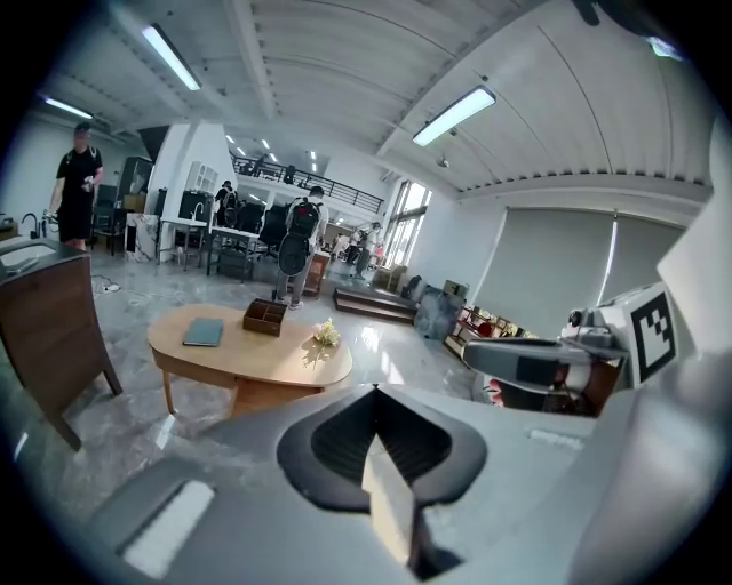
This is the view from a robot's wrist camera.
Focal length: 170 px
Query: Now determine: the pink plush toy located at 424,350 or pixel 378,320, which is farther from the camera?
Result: not in view
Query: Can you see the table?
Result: yep
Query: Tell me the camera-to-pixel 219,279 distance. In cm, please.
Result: 214
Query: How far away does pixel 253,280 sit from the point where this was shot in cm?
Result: 256
